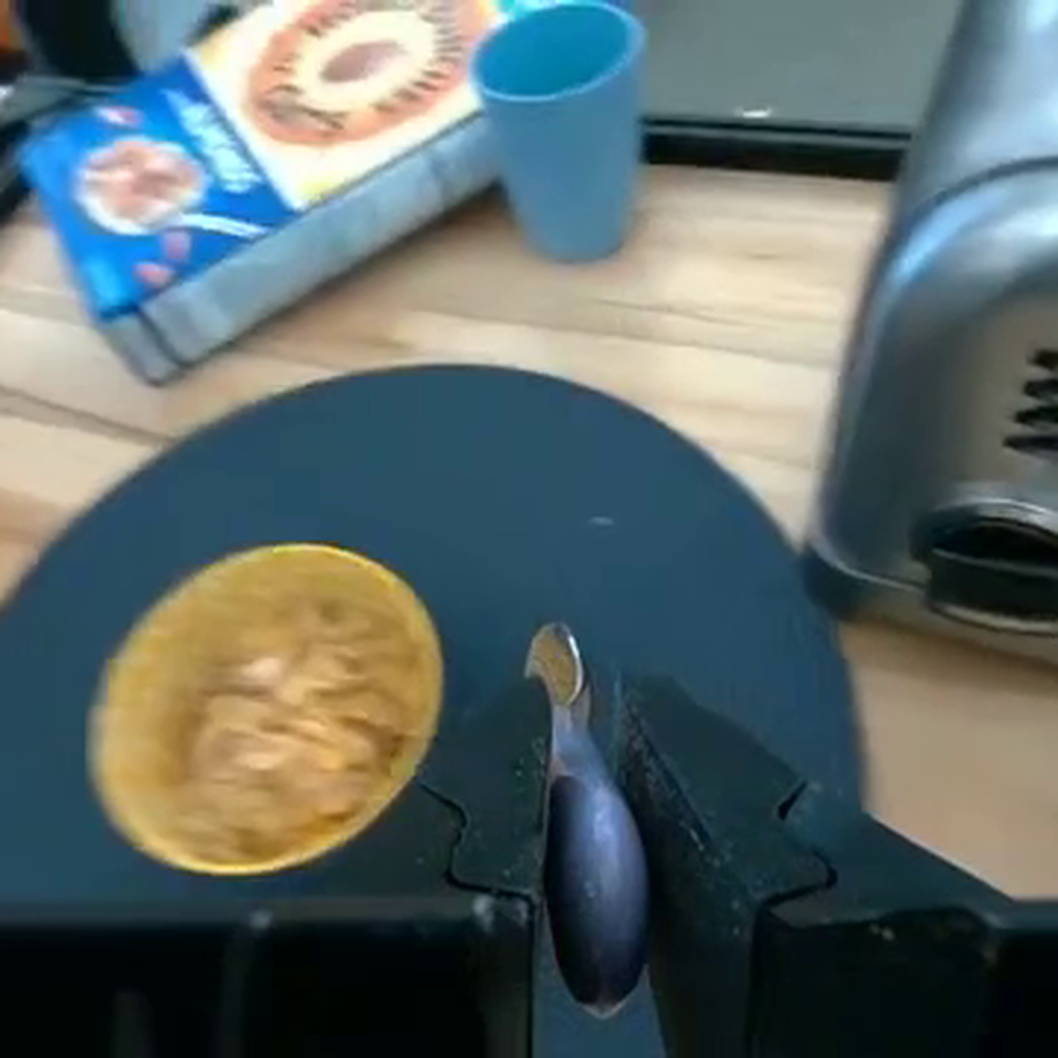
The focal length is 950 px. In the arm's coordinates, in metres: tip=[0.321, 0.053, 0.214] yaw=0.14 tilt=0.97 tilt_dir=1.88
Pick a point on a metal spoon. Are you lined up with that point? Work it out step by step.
Metal spoon: pixel (586, 824)
Where the gripper would land if lowered straight down: (713, 995)
Error right in the image ≈ 0.001 m
Error up in the image ≈ -0.019 m (measured in the arm's xy plane; from this camera angle, the point appears above the landing spot)
Image right, in the arm's axes = (cos(yaw), sin(yaw)) = (cos(0.14), sin(0.14)) = (0.990, 0.140)
Image up, in the arm's axes = (-sin(yaw), cos(yaw)) = (-0.140, 0.990)
Move = error right × image right + error up × image up = 0.001 × (0.990, 0.140) + (-0.019) × (-0.140, 0.990) = (0.004, -0.019) m
New position = tip + move = (0.321, 0.053) + (0.004, -0.019) = (0.325, 0.034) m
Distance to move = √(0.004² + (-0.019)²) = 0.019 m
Lined up (within 0.02 m)? 0.019 < 0.02, so yes
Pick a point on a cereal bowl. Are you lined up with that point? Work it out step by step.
Cereal bowl: pixel (268, 706)
Where the gripper would land if lowered straight down: (713, 995)
Error right in the image ≈ -0.135 m
Error up in the image ≈ 0.087 m
Image right, in the arm's axes = (cos(yaw), sin(yaw)) = (cos(0.14), sin(0.14)) = (0.990, 0.140)
Image up, in the arm's axes = (-sin(yaw), cos(yaw)) = (-0.140, 0.990)
Move = error right × image right + error up × image up = -0.135 × (0.990, 0.140) + 0.087 × (-0.140, 0.990) = (-0.146, 0.067) m
New position = tip + move = (0.321, 0.053) + (-0.146, 0.067) = (0.175, 0.120) m
Distance to move = √((-0.146)² + 0.067²) = 0.161 m
Lined up (within 0.02 m)? 0.161 ≥ 0.02, so no
